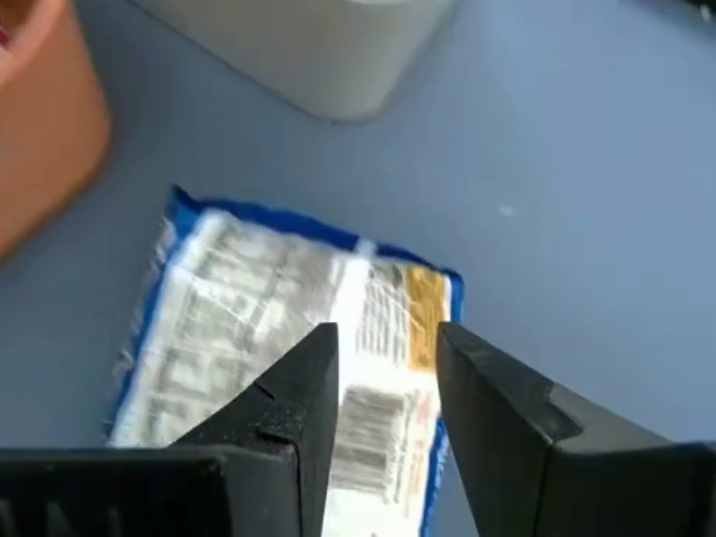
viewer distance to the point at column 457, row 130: 21.4cm
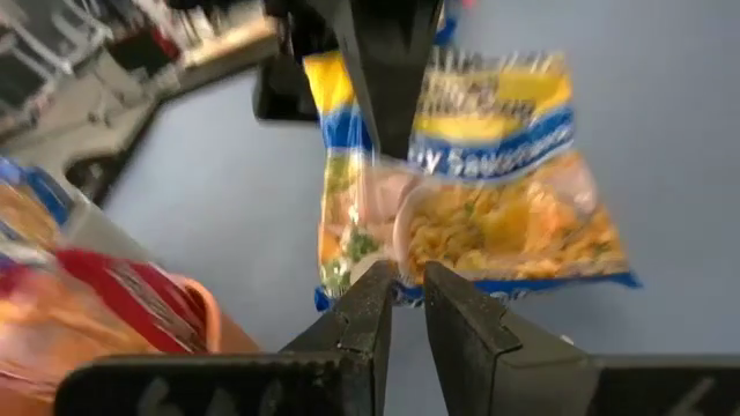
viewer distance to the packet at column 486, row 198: 13.8cm
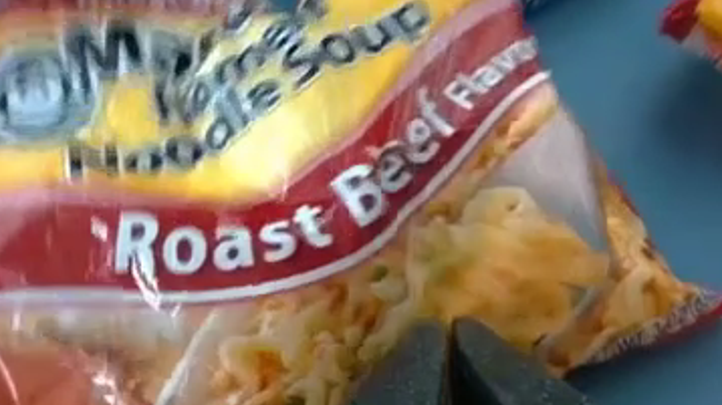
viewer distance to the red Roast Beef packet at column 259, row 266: 9.7cm
